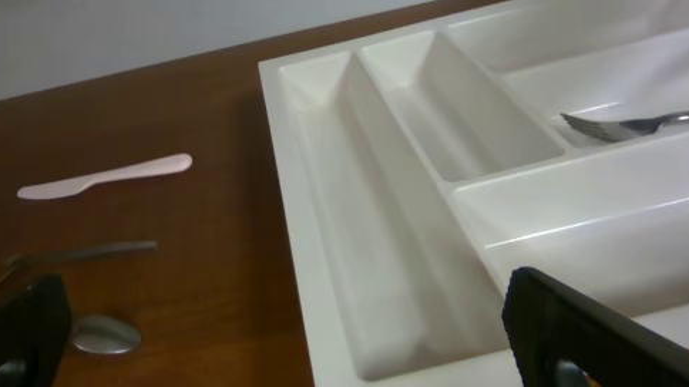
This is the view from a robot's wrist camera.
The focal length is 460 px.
jaw tip to the shiny metal utensil @ (609,130) distance - 13.5 inches.
the spoon @ (104,336) forward offset from fingertips along the tool axis - 4.9 inches.
the spoon @ (104,336) lateral offset from the jaws - Left: 4.4 inches.
